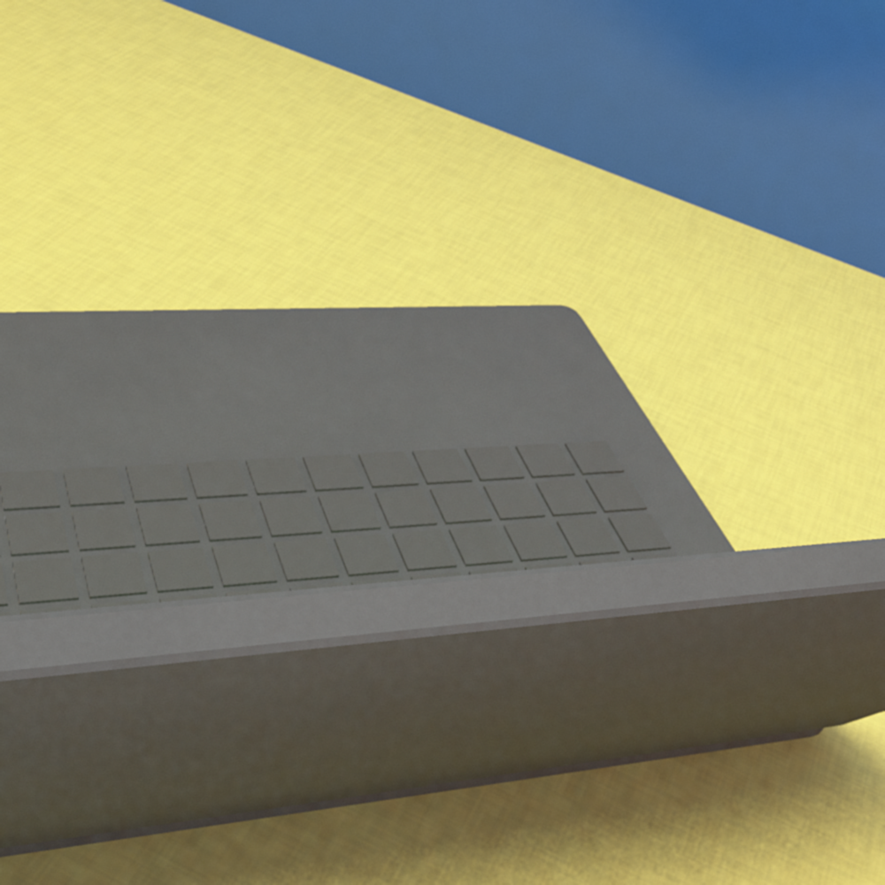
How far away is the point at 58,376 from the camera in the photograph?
482mm

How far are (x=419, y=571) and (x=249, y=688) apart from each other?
0.24m

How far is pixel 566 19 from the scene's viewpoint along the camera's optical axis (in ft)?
2.22

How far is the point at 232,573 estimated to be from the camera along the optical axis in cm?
42.7

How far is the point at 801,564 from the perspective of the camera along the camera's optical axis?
221 millimetres

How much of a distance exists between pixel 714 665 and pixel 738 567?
0.199 feet

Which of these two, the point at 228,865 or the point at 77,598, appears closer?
the point at 228,865

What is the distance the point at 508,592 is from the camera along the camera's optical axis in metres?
0.20

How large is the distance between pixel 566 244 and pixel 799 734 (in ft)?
0.91

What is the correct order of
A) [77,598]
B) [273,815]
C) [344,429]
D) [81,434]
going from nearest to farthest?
1. [273,815]
2. [77,598]
3. [81,434]
4. [344,429]

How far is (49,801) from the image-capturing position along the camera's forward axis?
286 millimetres

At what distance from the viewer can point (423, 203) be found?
646mm

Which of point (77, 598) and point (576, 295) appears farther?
point (576, 295)

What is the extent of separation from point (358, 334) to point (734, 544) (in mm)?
154

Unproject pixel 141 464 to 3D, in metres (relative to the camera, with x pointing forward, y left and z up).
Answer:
(0.457, 0.094, -0.007)

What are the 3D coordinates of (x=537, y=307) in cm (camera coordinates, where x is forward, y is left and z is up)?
(57.7, -3.7, 5.3)

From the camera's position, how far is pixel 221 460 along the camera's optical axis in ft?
1.53
